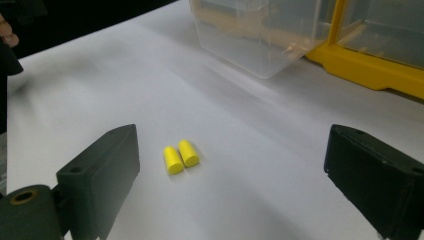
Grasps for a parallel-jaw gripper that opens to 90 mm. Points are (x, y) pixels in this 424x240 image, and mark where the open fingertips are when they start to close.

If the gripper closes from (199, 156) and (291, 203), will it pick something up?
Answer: No

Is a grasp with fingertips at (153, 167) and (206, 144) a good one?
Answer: Yes

